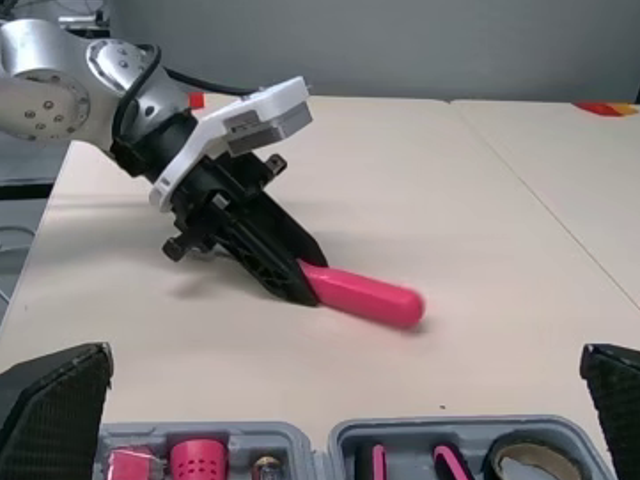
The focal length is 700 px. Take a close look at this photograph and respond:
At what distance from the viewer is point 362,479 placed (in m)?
0.277

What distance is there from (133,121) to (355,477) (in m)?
0.244

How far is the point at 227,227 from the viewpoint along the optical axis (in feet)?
1.336

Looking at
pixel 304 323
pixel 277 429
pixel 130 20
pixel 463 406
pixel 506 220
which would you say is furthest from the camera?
pixel 130 20

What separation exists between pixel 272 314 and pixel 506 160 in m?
0.341

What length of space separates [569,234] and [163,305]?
12.20 inches

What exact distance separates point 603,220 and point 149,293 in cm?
35.7

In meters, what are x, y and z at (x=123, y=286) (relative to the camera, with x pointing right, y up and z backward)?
(-0.119, -0.028, -0.408)

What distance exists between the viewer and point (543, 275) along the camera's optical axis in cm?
46.7

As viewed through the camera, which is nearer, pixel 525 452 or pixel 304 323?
pixel 525 452

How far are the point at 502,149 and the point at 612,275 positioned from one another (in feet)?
0.736

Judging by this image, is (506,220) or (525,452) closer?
(525,452)

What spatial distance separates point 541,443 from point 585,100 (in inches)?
26.37

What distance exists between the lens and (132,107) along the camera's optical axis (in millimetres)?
405

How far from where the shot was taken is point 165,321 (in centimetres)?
38.3

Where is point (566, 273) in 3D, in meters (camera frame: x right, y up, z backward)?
(0.167, -0.024, -0.473)

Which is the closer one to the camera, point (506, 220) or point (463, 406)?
point (463, 406)

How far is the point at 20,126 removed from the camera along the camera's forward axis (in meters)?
0.388

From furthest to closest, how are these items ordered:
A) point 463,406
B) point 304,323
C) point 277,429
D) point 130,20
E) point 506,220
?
1. point 130,20
2. point 506,220
3. point 304,323
4. point 463,406
5. point 277,429

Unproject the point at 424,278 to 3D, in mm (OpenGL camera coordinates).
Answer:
(67, -26, -446)

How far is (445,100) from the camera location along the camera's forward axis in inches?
32.87

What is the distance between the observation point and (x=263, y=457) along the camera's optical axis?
28.4cm

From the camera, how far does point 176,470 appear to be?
0.274 m
